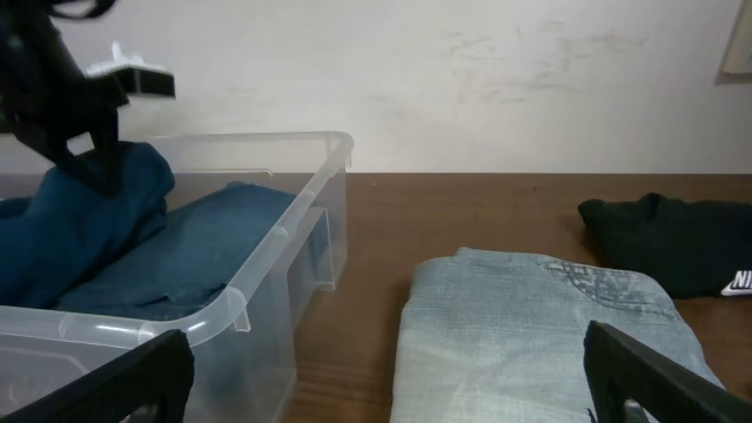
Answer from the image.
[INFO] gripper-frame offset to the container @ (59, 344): 16.0 cm left / 7.2 cm down / 7.4 cm forward
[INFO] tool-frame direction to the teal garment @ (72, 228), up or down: down
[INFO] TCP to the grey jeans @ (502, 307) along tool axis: 14.9 cm
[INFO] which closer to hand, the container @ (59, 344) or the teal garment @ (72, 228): the container
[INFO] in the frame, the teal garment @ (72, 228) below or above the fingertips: above
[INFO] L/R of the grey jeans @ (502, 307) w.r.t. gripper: right
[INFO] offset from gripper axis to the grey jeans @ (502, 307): 9.2 cm right / 10.6 cm down
